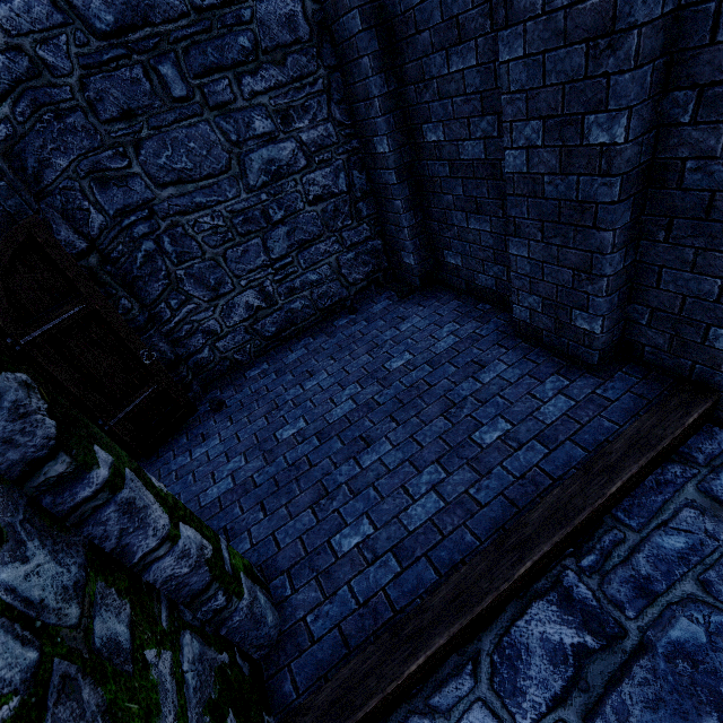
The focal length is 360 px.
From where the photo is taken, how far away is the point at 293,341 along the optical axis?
217 inches

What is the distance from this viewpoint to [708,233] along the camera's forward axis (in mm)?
2367

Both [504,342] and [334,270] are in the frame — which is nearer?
[504,342]

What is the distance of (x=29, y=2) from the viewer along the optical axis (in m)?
3.03

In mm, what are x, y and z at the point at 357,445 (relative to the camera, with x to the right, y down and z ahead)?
(-39, 835, 3586)

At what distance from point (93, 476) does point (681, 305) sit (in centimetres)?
389

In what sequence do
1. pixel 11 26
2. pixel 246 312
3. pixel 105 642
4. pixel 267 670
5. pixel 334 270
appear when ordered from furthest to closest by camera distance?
1. pixel 334 270
2. pixel 246 312
3. pixel 11 26
4. pixel 267 670
5. pixel 105 642

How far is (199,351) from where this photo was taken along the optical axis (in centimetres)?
495

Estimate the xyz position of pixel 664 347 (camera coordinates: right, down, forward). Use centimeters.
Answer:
(253, -12, 302)

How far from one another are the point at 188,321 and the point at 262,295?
1.02m

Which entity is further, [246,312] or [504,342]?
[246,312]

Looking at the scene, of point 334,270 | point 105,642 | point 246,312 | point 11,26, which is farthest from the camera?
point 334,270

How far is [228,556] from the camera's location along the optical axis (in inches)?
93.6

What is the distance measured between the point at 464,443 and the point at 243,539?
2.13 metres

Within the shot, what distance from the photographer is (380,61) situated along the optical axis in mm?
3875

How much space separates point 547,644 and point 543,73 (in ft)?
12.2

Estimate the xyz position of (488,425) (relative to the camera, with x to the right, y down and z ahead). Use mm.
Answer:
(1163, 584, 3309)

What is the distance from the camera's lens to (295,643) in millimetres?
2439

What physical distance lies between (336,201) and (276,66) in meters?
1.57

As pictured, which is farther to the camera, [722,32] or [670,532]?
[670,532]

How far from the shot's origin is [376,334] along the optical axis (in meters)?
4.97

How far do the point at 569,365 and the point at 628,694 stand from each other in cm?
245

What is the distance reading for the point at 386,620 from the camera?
238 cm
